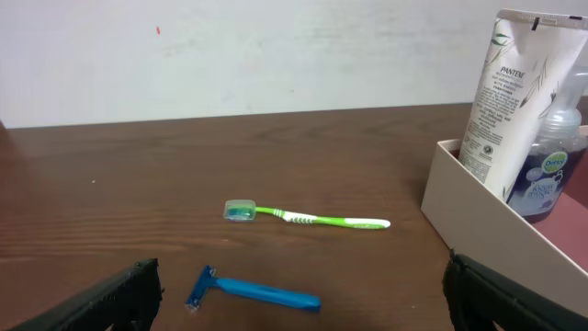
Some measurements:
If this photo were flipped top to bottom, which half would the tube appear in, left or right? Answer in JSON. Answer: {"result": "right"}
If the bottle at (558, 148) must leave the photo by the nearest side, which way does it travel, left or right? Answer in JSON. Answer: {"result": "right"}
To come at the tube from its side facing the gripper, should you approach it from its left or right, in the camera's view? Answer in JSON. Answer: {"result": "left"}
